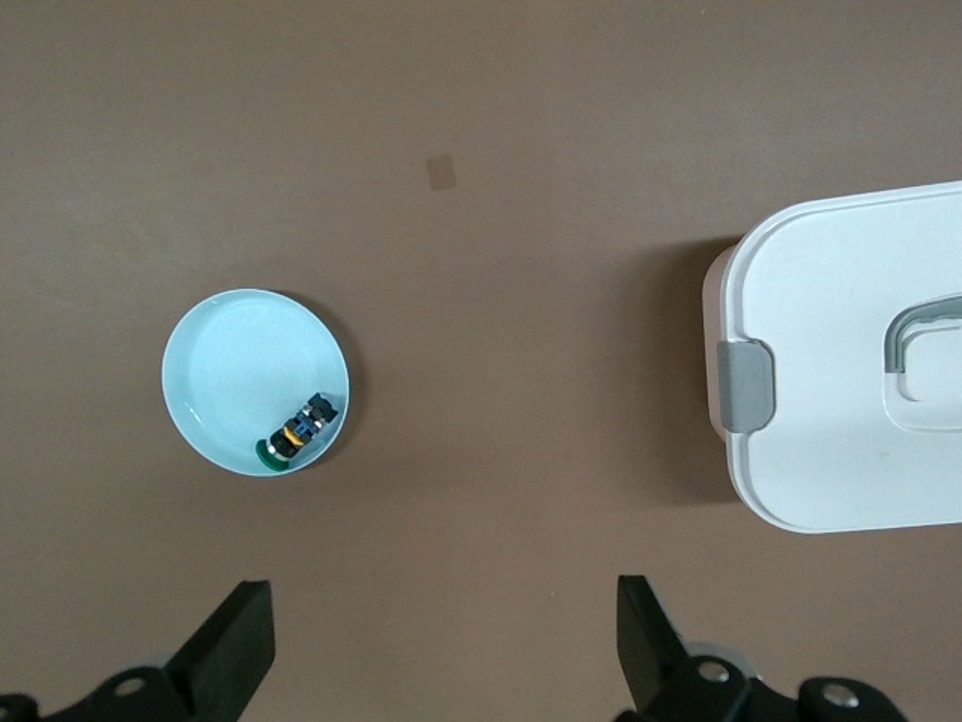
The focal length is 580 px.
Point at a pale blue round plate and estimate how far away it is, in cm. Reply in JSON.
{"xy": [248, 354], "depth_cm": 57.4}
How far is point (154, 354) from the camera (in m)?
0.580
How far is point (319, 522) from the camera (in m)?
0.602
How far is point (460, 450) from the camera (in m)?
0.581
